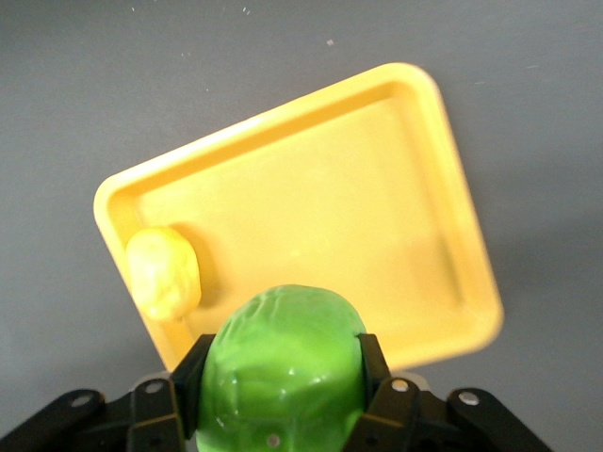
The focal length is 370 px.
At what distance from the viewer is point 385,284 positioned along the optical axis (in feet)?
1.140

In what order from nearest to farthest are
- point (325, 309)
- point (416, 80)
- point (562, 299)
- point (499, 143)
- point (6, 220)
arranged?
point (325, 309), point (416, 80), point (499, 143), point (562, 299), point (6, 220)

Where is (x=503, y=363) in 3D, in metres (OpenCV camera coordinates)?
(0.196, 0.133, 0.354)

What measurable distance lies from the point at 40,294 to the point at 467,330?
1.433 feet

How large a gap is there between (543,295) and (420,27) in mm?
263

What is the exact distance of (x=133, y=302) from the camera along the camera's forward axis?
380 millimetres

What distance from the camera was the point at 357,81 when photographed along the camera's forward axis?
0.298m

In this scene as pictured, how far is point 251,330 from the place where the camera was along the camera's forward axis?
0.433ft

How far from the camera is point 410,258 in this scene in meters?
0.339

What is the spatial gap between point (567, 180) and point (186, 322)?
38.3 centimetres

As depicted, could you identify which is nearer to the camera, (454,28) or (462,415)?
(462,415)

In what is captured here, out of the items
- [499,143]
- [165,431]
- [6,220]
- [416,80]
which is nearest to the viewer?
[165,431]

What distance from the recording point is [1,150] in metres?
0.359

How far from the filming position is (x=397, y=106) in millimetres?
313

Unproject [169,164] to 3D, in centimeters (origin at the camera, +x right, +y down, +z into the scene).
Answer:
(-12.1, -5.7, 32.5)

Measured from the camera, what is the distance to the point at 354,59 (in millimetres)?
309

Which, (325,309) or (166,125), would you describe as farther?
(166,125)

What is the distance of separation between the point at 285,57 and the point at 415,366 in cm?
31.8

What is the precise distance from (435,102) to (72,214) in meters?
0.359

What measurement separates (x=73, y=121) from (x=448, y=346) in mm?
411

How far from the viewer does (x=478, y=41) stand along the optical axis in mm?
297

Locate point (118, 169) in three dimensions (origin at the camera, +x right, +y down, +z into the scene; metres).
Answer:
(-0.180, -0.057, 0.351)

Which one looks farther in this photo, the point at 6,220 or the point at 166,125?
the point at 6,220
